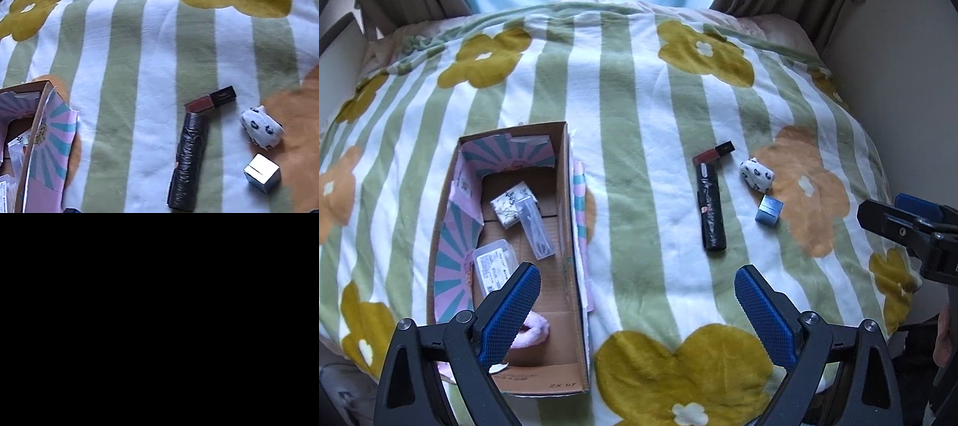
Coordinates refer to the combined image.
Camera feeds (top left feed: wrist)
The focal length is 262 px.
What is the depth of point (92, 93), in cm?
45.7
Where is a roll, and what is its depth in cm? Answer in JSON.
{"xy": [189, 168], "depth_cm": 37.3}
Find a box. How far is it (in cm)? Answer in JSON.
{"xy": [28, 154], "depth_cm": 30.7}
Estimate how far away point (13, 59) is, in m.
0.500
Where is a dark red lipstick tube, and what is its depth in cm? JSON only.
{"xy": [211, 100], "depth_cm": 40.8}
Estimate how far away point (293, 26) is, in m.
0.417
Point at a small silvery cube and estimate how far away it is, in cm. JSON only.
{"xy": [262, 178], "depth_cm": 33.6}
